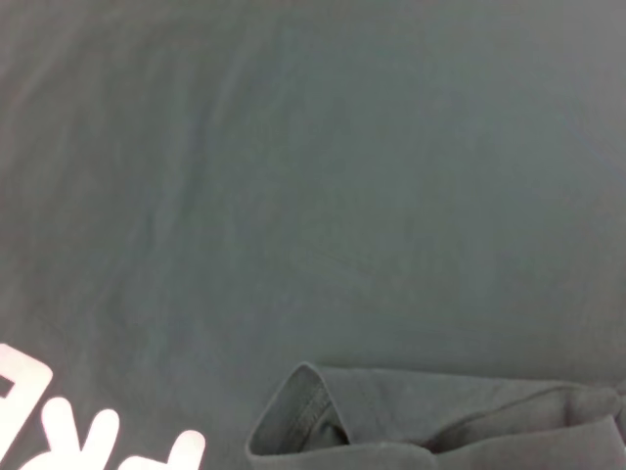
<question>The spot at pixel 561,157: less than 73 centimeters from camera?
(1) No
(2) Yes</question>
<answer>2</answer>
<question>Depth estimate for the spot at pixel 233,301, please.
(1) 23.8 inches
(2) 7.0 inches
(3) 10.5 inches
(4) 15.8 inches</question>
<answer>3</answer>
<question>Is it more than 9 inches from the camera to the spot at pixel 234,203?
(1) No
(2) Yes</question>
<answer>2</answer>
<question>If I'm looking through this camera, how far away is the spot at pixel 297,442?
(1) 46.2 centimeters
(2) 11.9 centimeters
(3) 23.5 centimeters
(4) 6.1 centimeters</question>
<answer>3</answer>
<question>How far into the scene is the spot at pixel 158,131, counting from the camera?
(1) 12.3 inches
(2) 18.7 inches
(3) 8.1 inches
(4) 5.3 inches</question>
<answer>1</answer>
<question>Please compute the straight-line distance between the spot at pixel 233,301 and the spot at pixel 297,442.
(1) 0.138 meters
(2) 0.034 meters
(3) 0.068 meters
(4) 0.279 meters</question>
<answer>3</answer>
